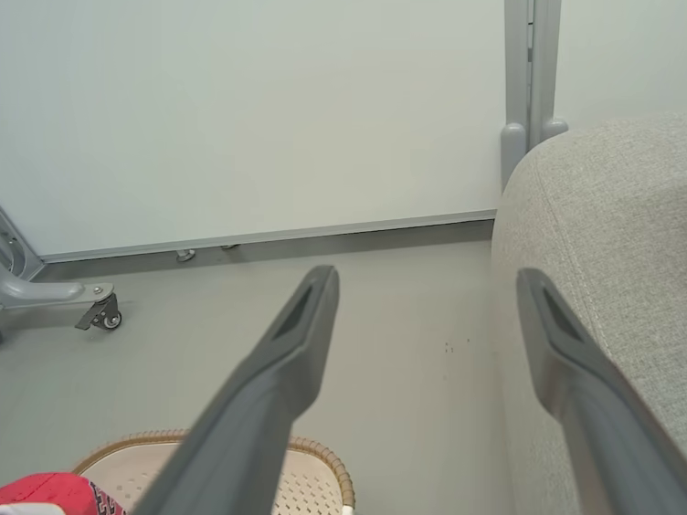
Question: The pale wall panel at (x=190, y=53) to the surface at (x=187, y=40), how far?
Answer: 0.018 m

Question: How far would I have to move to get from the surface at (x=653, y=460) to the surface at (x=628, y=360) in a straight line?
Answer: 0.184 m

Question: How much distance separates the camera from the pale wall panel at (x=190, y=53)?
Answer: 0.693 m

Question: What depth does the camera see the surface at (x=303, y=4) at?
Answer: 0.624 m

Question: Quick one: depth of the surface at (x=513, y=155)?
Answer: 0.694 m

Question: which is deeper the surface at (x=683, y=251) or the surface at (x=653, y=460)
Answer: the surface at (x=683, y=251)

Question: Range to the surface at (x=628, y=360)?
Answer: 0.211 m

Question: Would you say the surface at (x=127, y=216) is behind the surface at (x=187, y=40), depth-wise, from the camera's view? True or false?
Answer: true

